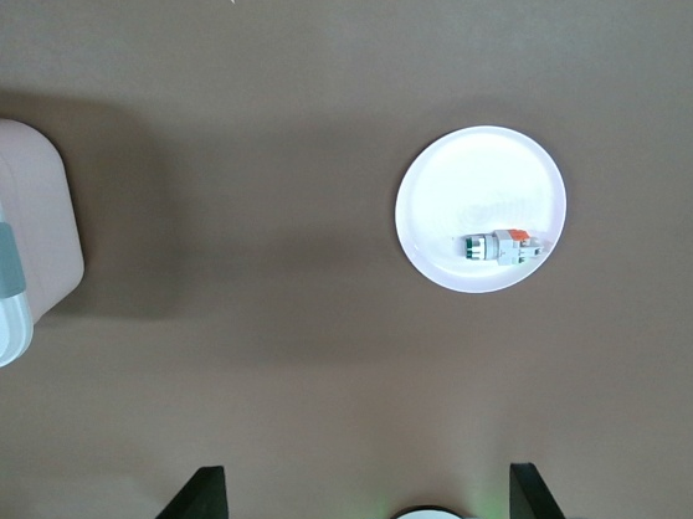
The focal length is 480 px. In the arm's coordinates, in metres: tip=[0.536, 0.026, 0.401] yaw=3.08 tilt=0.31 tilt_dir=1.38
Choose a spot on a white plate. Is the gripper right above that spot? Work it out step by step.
White plate: at (484, 179)
Going straight down, the gripper lands at: (400, 205)
Error right in the picture: about 0.092 m
Error up in the picture: about 0.026 m
Picture right, in the arm's axes = (cos(yaw), sin(yaw)) = (cos(3.08), sin(3.08)) = (-0.998, 0.062)
Picture up, in the arm's axes = (-sin(yaw), cos(yaw)) = (-0.062, -0.998)
Move = error right * picture right + error up * picture up = 0.092 * (-0.998, 0.062) + 0.026 * (-0.062, -0.998) = (-0.093, -0.020) m
Target = tip + move = (0.536, 0.026) + (-0.093, -0.020) = (0.443, 0.006) m
Length of the move = sqrt((-0.093)^2 + (-0.020)^2) = 0.095 m
Lined up (within 0.02 m)? 0.095 >= 0.02, so no
